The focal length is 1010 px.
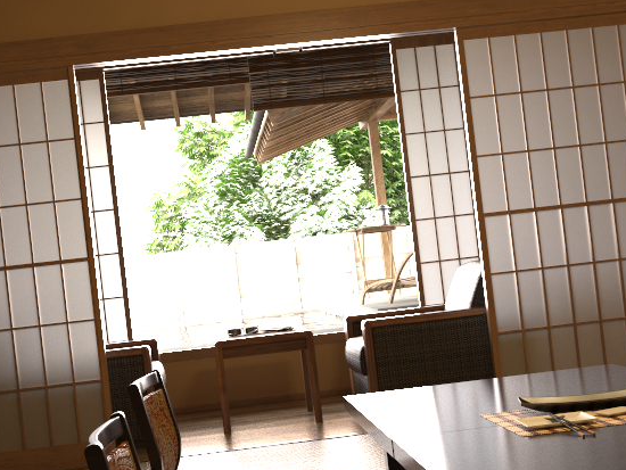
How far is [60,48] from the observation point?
485 centimetres

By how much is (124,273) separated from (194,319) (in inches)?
241

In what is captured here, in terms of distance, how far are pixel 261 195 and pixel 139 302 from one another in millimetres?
5770

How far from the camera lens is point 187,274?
1259cm

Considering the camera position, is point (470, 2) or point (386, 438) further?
point (470, 2)

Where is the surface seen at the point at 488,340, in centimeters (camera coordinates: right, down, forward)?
(93, 56, 536)

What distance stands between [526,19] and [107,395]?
2.77 meters

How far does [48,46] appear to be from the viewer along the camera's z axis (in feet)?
15.9

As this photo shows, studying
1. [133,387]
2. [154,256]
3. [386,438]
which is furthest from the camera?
[154,256]

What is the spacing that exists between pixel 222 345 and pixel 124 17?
70.2 inches

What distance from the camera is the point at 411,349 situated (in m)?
5.32

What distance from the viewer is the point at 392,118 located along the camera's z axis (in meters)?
11.4

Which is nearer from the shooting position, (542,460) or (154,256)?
(542,460)

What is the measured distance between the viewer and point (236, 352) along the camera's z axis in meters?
5.45

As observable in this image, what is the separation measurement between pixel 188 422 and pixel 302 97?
227 cm

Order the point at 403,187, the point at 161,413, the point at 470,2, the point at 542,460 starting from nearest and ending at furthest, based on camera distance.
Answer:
the point at 542,460, the point at 161,413, the point at 470,2, the point at 403,187

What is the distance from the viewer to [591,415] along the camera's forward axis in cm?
257

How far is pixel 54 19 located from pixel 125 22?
344 millimetres

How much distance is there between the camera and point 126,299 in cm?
650

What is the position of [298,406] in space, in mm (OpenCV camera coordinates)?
(-89, 1058, 6179)

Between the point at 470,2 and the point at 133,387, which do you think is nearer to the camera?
the point at 133,387

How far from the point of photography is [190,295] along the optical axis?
1258cm

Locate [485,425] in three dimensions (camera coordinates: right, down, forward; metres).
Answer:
(0.46, 0.51, 2.69)
